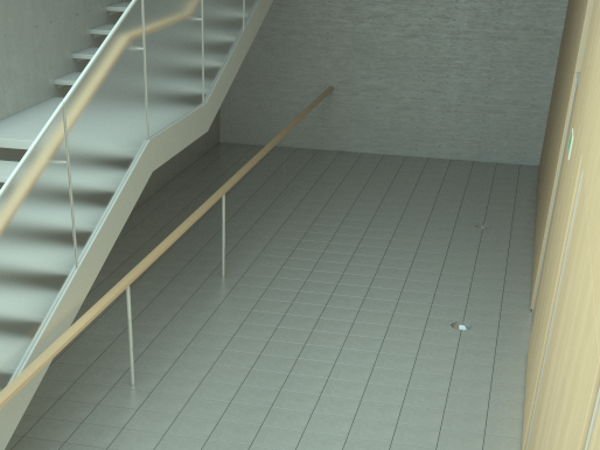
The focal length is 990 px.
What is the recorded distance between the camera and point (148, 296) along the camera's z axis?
32.2 ft

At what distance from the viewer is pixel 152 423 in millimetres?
7265

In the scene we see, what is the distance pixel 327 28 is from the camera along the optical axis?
1551cm

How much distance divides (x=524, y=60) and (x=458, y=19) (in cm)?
105

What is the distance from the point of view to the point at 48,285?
656 centimetres

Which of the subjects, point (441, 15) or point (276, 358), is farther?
point (441, 15)

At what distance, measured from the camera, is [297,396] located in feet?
25.6

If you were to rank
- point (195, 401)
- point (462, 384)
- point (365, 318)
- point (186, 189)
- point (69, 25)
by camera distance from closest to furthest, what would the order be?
1. point (195, 401)
2. point (462, 384)
3. point (365, 318)
4. point (69, 25)
5. point (186, 189)

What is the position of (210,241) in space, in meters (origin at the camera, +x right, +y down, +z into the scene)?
(-0.99, 0.19, 11.52)

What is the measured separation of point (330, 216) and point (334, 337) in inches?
149

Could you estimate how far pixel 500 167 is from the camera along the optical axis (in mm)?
15219

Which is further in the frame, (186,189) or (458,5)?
(458,5)

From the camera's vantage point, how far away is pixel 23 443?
6.89 meters

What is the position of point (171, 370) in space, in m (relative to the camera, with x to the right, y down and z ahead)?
(-1.05, 1.13, 8.20)

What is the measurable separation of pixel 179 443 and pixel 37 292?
1.47 m

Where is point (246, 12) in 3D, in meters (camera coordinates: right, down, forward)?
(-0.54, -1.98, 11.07)

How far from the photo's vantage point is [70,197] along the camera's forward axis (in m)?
6.88

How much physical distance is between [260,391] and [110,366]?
1.31 meters

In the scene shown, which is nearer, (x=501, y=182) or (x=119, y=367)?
(x=119, y=367)

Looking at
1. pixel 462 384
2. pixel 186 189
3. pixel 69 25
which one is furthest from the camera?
pixel 186 189

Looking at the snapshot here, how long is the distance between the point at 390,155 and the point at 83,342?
26.0 feet

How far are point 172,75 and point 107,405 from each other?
2803 millimetres

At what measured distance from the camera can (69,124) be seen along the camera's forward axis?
6837 mm
